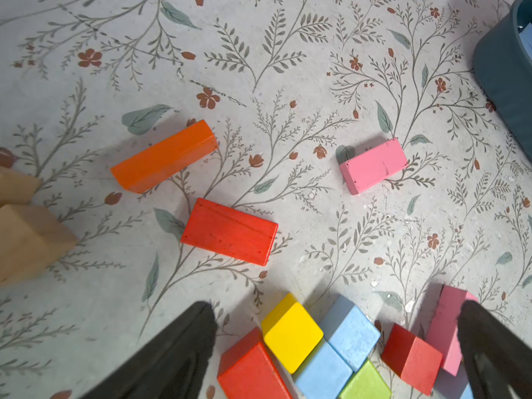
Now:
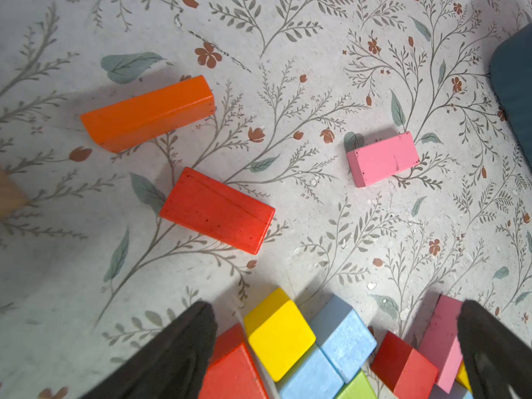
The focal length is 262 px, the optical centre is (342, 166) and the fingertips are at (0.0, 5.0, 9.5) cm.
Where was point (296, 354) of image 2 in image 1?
[307, 349]
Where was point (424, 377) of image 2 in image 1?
[430, 362]
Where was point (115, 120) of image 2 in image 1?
[137, 167]
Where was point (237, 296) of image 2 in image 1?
[253, 303]
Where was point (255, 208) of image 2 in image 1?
[260, 225]
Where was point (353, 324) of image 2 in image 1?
[356, 319]
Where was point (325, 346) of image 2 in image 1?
[332, 340]
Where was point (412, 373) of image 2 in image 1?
[417, 359]
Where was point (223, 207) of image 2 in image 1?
[233, 227]
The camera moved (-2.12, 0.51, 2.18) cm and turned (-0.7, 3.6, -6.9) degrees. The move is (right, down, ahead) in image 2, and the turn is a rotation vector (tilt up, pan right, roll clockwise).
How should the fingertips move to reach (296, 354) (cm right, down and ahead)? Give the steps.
Match in image 1: (307, 349)
Lens distortion: small
With the camera's turn undone = (307, 349) rotated by (0.7, -3.6, 6.9) degrees = (269, 340)
Shift in x = 269 − 296 = -27 px
Pixels from centre = 269 − 342 = -73 px
Depth = (focal length × move right − pixels from centre × move ahead) ÷ shift = (262 × (-2.12) − (-73) × 2.18) ÷ (-27) = (-555.44 − (-159.14)) ÷ (-27) = -396.3 ÷ (-27) = 14.7 cm
Right of the camera ≈ -2.5 cm
Down from the camera ≈ 9.9 cm
From the fingertips = (right, down, depth) − fingertips = (-2.5, 9.9, 14.7) − (0.0, 5.0, 9.5) = (-2.5, 4.9, 5.2) cm
Is that point where the fingertips would close? no
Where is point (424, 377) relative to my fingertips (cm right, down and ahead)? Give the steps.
Match in image 1: (430, 362)
Lens distortion: small
With the camera's turn undone = (430, 362) rotated by (0.7, -3.6, 6.9) degrees = (388, 362)
Shift in x = 388 − 424 = -36 px
Pixels from centre = 388 − 342 = 46 px
Depth = (focal length × move right − pixels from centre × move ahead) ÷ shift = (262 × (-2.12) − 46 × 2.18) ÷ (-36) = (-555.44 − 100.28) ÷ (-36) = -655.72 ÷ (-36) = 18.2 cm
Right of the camera ≈ 5.8 cm
Down from the camera ≈ 13.8 cm
From the fingertips = (right, down, depth) − fingertips = (5.8, 13.8, 18.2) − (0.0, 5.0, 9.5) = (5.8, 8.8, 8.7) cm
Is that point where the fingertips would close? no
